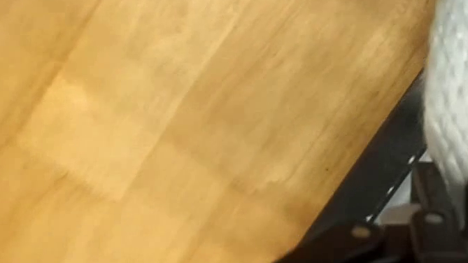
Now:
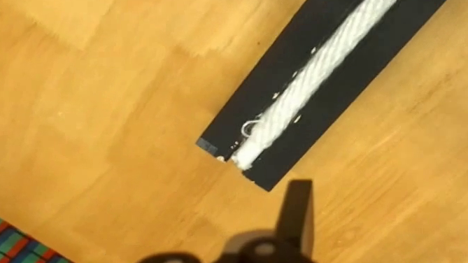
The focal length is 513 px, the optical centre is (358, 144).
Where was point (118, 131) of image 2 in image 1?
out of view
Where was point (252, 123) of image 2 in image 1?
hidden
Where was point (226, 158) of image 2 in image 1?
out of view
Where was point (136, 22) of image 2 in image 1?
[184, 161]
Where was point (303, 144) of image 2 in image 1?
out of view
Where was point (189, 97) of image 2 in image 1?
[244, 242]
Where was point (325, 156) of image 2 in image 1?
out of view
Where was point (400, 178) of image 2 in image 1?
out of view
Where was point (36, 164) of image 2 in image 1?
out of view
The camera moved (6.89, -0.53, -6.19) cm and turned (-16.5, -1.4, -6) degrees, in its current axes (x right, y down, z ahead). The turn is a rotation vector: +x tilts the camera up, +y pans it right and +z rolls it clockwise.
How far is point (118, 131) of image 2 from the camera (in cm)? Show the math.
In image 1: out of view, so can't triangulate
Depth by eye ≈ 45.0 cm
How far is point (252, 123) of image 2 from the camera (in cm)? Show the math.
In image 1: hidden, so can't triangulate
Depth by eye ≈ 37.0 cm
